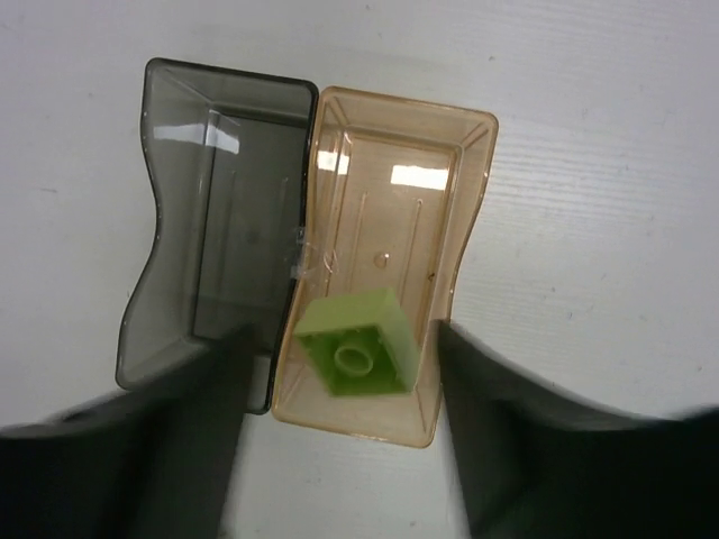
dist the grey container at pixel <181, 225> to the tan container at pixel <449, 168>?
roughly 0.160 m
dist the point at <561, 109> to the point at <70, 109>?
roughly 0.291 m
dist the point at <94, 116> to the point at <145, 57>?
roughly 0.047 m
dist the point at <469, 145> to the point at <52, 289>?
roughly 0.272 m
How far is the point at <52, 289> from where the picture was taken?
Roughly 0.282 m from the viewpoint.
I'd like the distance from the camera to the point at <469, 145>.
The camera is 0.239 m from the point at <469, 145>.
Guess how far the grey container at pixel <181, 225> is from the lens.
Close to 0.258 m.
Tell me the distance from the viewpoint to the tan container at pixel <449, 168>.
Somewhere near 0.258 m.
